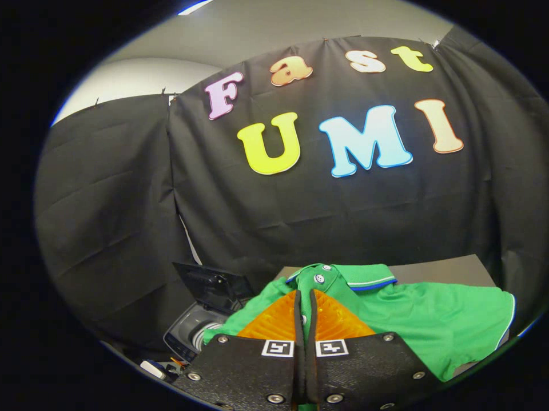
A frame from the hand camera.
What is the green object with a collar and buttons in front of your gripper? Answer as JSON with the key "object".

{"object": "polo shirt"}

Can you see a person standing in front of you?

No, nobody is visible.

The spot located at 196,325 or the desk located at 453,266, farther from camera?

the spot located at 196,325

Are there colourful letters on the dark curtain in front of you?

Yes, there are colourful letters on the dark curtain.

